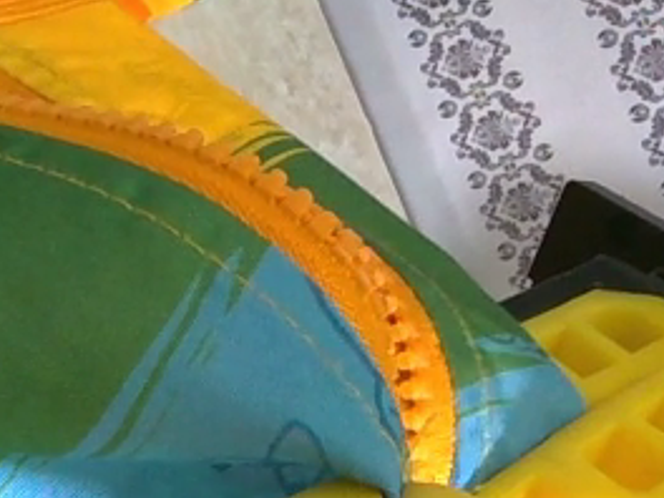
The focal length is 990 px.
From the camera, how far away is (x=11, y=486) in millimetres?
91

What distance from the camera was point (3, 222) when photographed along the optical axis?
0.10 meters

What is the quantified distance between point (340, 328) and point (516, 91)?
2.198 ft

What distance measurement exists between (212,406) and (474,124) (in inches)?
26.78

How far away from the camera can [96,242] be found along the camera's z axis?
102 mm

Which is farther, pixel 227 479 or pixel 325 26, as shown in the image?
pixel 325 26

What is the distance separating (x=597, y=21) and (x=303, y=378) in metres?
0.67

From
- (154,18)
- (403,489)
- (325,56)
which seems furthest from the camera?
(325,56)

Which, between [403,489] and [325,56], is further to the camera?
[325,56]

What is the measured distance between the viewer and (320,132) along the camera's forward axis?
630 mm

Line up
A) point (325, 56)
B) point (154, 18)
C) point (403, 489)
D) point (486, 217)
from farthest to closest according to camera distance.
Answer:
point (486, 217) > point (325, 56) > point (154, 18) > point (403, 489)

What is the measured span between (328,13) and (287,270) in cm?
70.6

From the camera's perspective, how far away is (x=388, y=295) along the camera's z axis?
4.00 inches

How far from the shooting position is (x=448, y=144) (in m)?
0.76

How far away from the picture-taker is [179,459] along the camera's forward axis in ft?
0.31

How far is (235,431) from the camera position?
9.3cm

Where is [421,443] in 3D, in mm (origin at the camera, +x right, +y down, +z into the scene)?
(9, 19, 98)

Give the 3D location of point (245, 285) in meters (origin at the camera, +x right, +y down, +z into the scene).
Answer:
(-0.008, 0.003, 0.098)

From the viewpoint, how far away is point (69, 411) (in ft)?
0.31

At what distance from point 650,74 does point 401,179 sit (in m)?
0.20

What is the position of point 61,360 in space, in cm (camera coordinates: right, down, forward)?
(-2.5, 1.0, 9.6)

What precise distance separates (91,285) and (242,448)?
0.02 m
